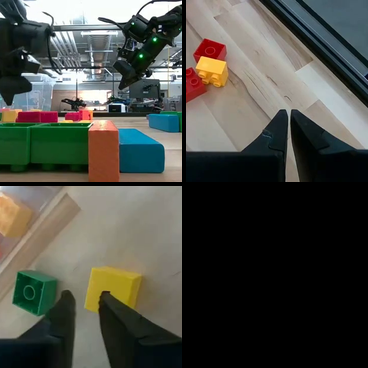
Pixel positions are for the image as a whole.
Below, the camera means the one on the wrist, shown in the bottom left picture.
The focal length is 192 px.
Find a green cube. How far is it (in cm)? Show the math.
Position in the image: (34, 293)
Endpoints: (14, 289), (55, 296)
Size in pixels = √((55 − 14)² + (296 − 289)²) = 42 px
Real size ≈ 3.8 cm
Distance from the camera = focal length × real size ÷ size in pixels = 192 × 3.8 ÷ 42 = 17.4 cm
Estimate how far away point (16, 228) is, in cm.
18.4
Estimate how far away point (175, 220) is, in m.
0.130
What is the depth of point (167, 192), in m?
0.132
